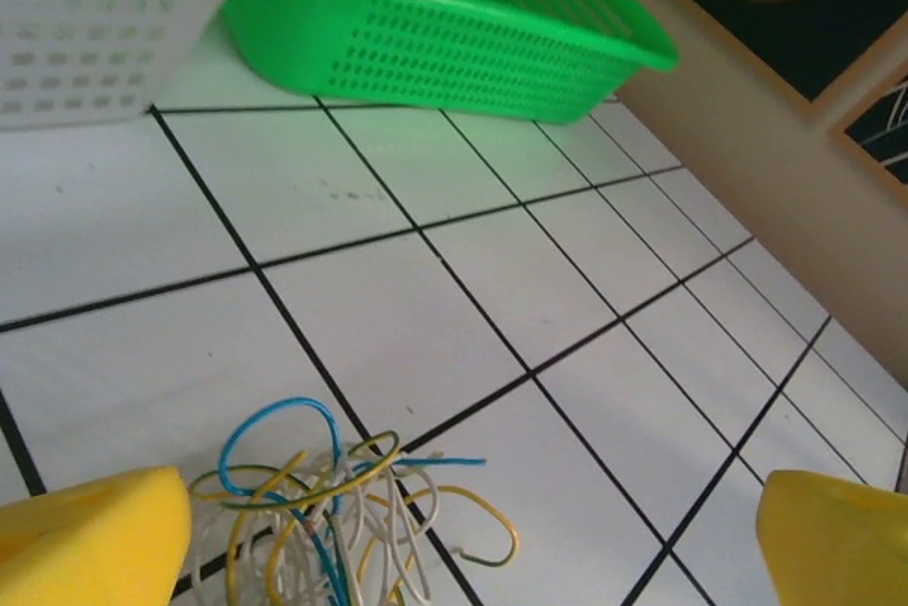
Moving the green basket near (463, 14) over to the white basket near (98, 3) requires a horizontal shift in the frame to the left.
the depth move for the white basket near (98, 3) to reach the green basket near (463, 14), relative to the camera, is farther
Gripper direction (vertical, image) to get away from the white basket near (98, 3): down.
